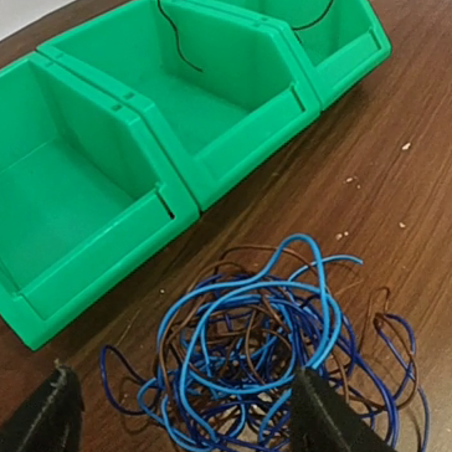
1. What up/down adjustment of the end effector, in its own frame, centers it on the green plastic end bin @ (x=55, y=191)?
0.050 meters down.
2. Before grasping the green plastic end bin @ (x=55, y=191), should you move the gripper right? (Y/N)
N.
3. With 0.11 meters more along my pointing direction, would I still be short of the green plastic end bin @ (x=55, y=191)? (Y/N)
Y.
